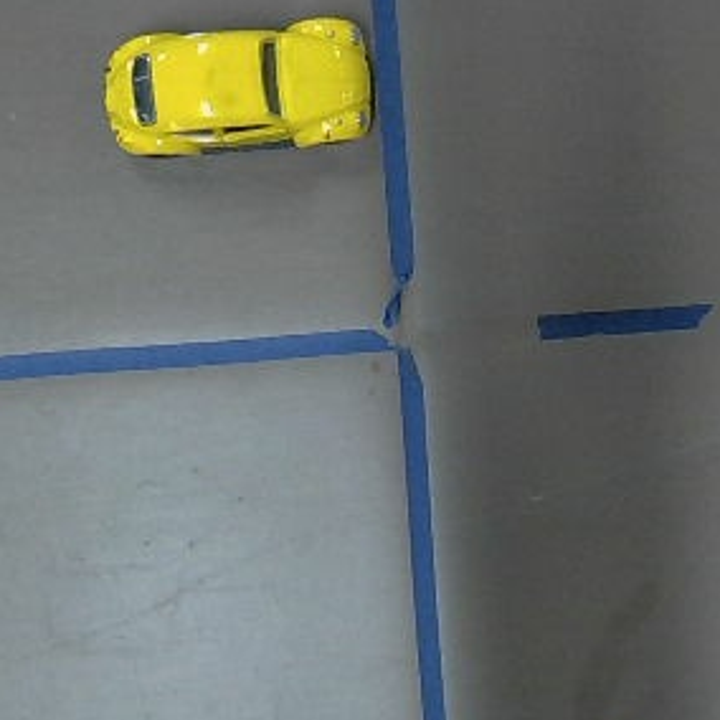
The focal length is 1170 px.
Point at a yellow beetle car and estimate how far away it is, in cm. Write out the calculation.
Position in the image: (188, 95)
Edge pixels: (107, 101), (370, 76)
Size in pixels = √((370 - 107)² + (101 - 76)²) = 264 px
Real size ≈ 10.5 cm
Depth = focal length × real size / size in pixels = 1170 × 10.5 / 264 = 46.5 cm
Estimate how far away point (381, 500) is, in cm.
52.0
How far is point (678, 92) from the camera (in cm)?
49.2
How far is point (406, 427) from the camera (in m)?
0.515
